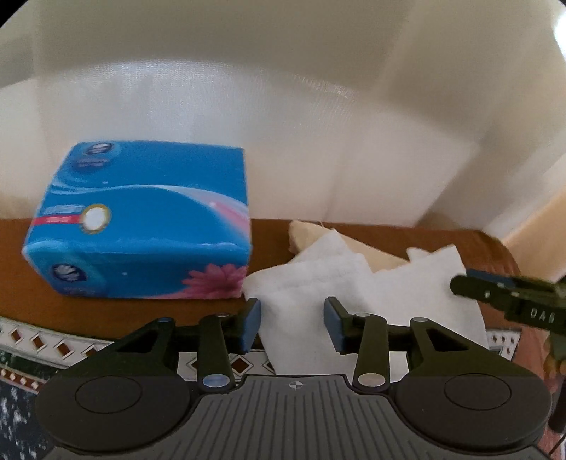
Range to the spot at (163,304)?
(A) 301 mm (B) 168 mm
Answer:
(B)
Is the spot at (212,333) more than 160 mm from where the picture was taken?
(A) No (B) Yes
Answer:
(A)
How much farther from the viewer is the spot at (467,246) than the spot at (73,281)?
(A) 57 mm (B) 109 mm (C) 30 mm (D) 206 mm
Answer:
(D)
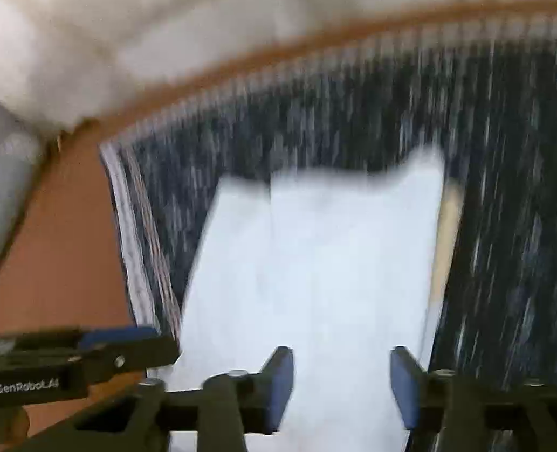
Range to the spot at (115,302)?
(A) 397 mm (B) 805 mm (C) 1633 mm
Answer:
(A)
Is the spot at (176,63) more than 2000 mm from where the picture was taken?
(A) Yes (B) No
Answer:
(B)
